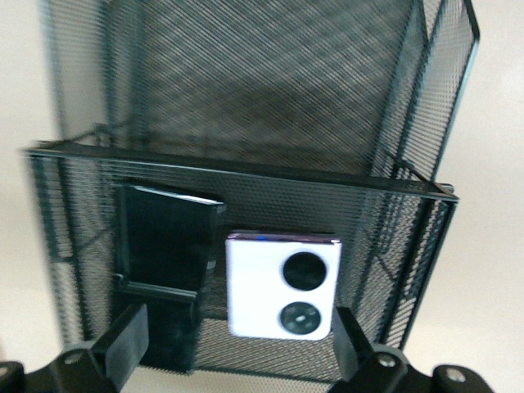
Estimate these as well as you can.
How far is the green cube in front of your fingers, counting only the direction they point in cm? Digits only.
Green cube not visible.

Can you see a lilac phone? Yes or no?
Yes.

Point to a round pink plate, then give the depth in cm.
No round pink plate in view.

